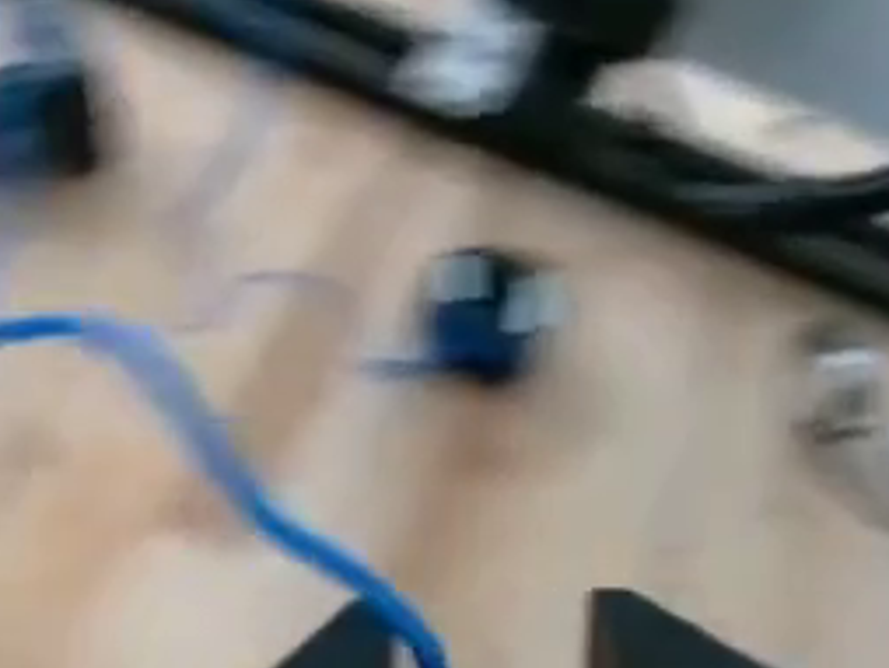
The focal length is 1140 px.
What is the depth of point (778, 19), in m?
2.32
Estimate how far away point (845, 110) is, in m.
2.18
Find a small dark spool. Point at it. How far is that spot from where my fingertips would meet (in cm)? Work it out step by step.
Where the fingertips would meet: at (479, 644), depth: about 11.0 cm
Small dark spool: at (488, 292), depth: about 56.1 cm
Ahead = object depth - fingertip depth = 56.1 - 11.0 = 45.1 cm
Right of the fingertips: about 4.6 cm
Down from the fingertips: about -9.5 cm
Distance = sqrt(ahead^2 + right^2 + down^2) = sqrt(45.1^2 + 4.6^2 + (-9.5)^2) = 46.3 cm
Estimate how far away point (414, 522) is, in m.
0.52
